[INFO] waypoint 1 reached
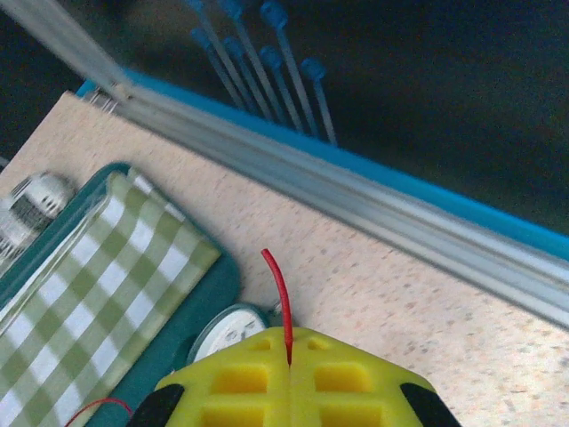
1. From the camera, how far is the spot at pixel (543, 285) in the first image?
0.237 m
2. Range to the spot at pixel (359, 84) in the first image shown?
0.222 m
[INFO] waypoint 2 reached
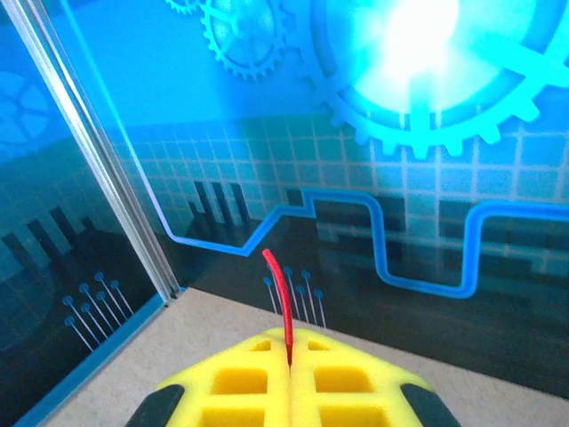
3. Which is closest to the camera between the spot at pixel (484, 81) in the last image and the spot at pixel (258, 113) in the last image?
The spot at pixel (484, 81) in the last image
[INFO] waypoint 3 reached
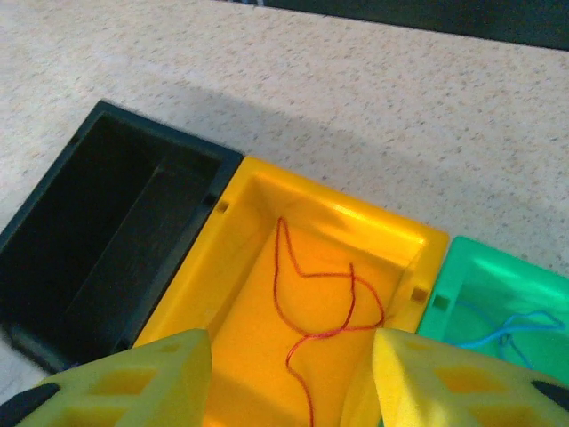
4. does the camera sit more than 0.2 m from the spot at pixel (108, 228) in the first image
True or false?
True
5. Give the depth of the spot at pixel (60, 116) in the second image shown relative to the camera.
0.642 m
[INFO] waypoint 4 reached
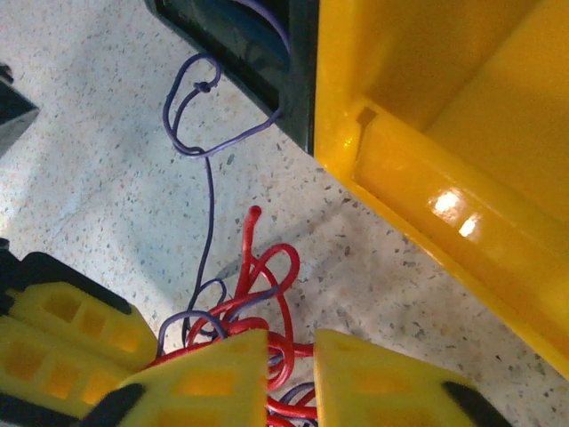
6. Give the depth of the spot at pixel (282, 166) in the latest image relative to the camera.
0.147 m
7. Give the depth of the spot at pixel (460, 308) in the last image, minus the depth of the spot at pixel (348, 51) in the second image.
-0.271 m
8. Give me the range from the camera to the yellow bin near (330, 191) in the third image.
0.192 m
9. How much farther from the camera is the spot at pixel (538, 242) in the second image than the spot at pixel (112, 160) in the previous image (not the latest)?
0.117 m
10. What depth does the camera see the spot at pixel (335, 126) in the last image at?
0.082 m
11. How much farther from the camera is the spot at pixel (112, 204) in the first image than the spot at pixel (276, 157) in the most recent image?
0.198 m
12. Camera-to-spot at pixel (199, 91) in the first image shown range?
0.387 m
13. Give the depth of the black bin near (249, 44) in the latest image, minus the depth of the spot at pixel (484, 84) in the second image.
-0.232 m
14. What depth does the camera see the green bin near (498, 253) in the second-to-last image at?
0.165 m
